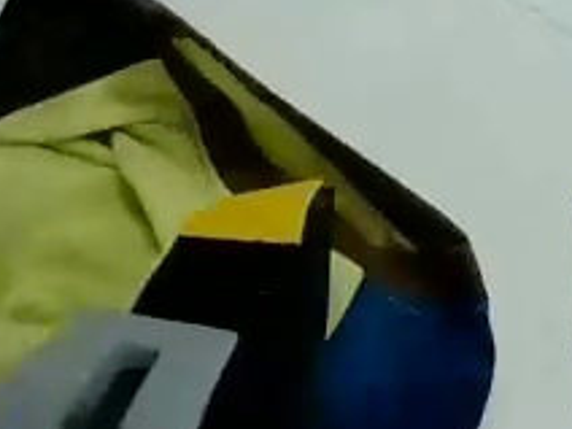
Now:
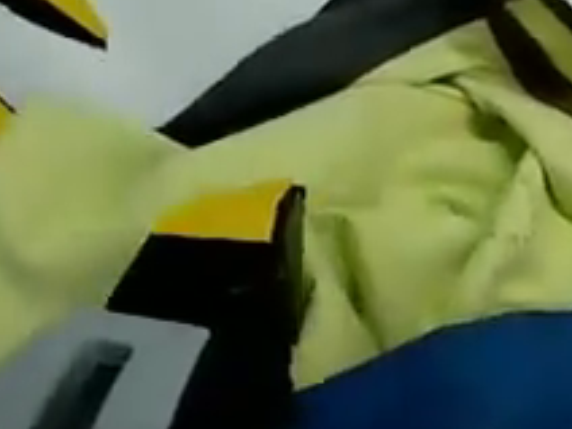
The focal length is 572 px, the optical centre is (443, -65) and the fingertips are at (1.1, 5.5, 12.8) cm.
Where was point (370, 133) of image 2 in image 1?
out of view
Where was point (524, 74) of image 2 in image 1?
[210, 133]
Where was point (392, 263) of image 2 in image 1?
out of view
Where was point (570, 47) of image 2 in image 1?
[256, 110]
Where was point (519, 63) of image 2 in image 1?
[205, 118]
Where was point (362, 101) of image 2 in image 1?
out of view
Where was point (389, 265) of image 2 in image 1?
out of view
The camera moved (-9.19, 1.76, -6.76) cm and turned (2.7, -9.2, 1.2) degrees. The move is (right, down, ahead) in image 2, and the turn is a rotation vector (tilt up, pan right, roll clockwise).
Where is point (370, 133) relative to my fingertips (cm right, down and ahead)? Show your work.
Same point in image 1: out of view, so can't triangulate
Depth ≈ 19.1 cm
Right of the camera ≈ -2.6 cm
Down from the camera ≈ 6.9 cm
From the fingertips = (right, down, depth) - fingertips = (-2.6, 6.9, 19.1) - (1.1, 5.5, 12.8) = (-3.7, 1.4, 6.3) cm
Between the fingers? no
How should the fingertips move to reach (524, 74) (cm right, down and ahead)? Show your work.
Same point in image 1: (210, 133)
Lens distortion: too large to triangulate
Depth ≈ 26.7 cm
Right of the camera ≈ 3.9 cm
Down from the camera ≈ 6.6 cm
From the fingertips = (right, down, depth) - fingertips = (3.9, 6.6, 26.7) - (1.1, 5.5, 12.8) = (2.8, 1.1, 13.9) cm
Between the fingers? no
